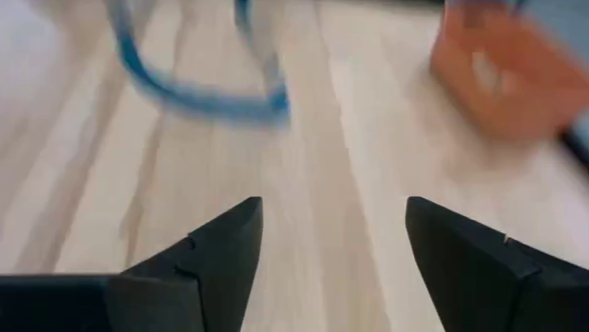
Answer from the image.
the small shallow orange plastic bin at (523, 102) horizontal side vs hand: right
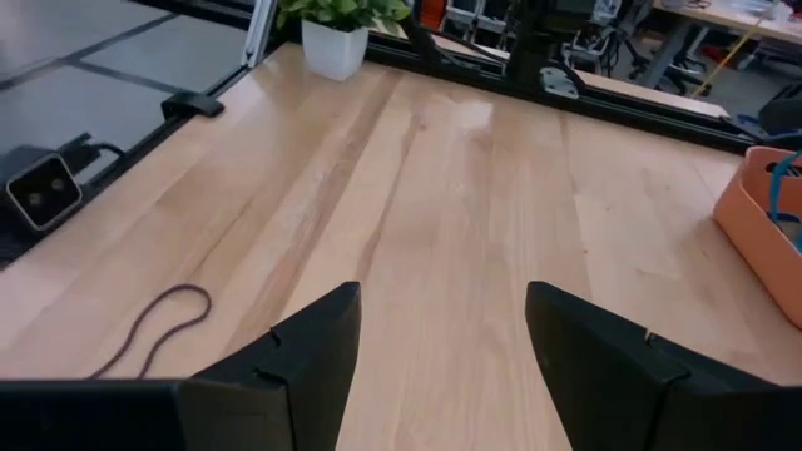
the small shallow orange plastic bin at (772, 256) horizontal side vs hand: right
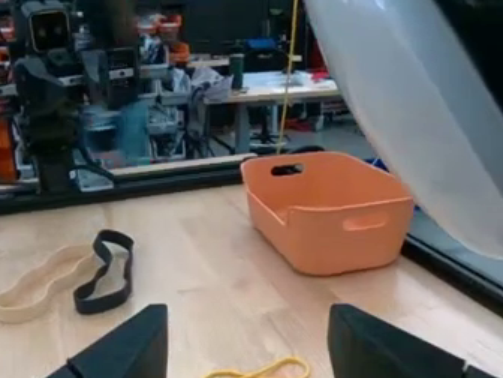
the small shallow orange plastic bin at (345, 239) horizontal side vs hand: right
